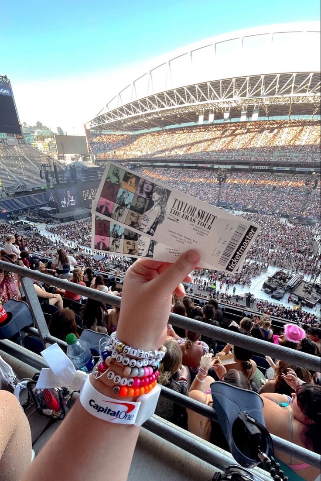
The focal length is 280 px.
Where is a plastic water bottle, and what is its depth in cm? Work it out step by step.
Location: (79, 353)
Edge pixels: (68, 334), (89, 372)
Span in the image = √((89 − 68)² + (372 − 334)²) = 43 px
Real span ≈ 9.9 cm
Depth = focal length × real span ÷ span in the image = 280 × 9.9 ÷ 43 = 64.5 cm
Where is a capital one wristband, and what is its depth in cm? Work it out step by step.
Location: (118, 405)
Edge pixels: (79, 400), (154, 410)
Span in the image = √((154 − 79)² + (410 − 400)²) = 76 px
Real span ≈ 7.2 cm
Depth = focal length × real span ÷ span in the image = 280 × 7.2 ÷ 76 = 26.5 cm
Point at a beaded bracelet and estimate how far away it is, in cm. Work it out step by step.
Location: (135, 352)
Edge pixels: (108, 343), (163, 356)
Span in the image = √((163 − 108)² + (356 − 343)²) = 57 px
Real span ≈ 5.8 cm
Depth = focal length × real span ÷ span in the image = 280 × 5.8 ÷ 57 = 28.5 cm
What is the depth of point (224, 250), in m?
0.357
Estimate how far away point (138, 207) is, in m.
0.381
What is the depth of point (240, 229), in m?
0.354
